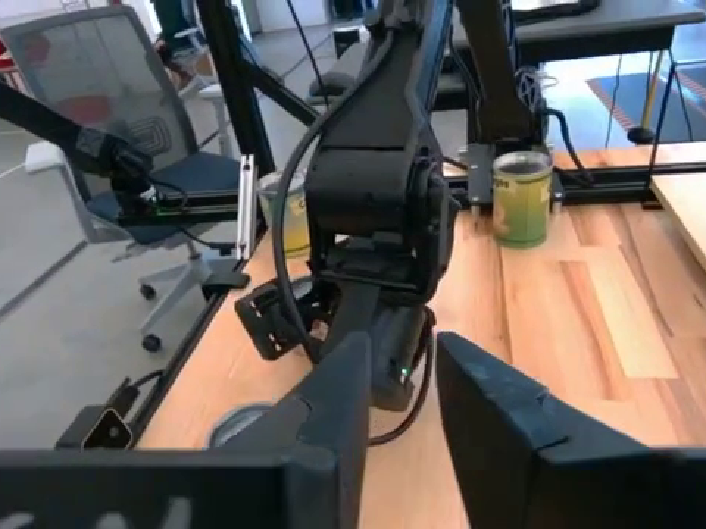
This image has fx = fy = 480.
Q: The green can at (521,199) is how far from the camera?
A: The camera is 54.8cm from the green can at (521,199).
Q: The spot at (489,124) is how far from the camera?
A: The camera is 59.9cm from the spot at (489,124).
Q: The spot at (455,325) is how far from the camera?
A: The camera is 49.2cm from the spot at (455,325).
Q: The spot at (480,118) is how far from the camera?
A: The camera is 59.2cm from the spot at (480,118).
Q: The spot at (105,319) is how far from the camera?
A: The camera is 199.8cm from the spot at (105,319).
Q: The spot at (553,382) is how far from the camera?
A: The camera is 41.4cm from the spot at (553,382).
